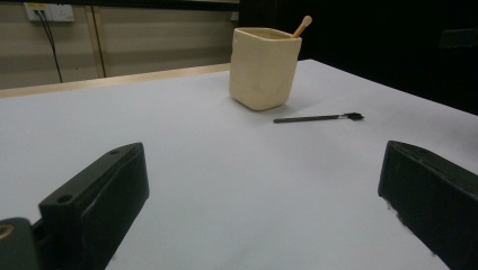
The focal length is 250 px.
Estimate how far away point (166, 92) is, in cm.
40.8
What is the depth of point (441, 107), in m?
0.492
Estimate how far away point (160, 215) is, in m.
0.203
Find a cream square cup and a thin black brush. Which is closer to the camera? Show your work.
Cream square cup: pixel (262, 68), depth ≈ 34.3 cm
Thin black brush: pixel (316, 118), depth ≈ 38.4 cm
Depths: 34.3 < 38.4
Answer: cream square cup
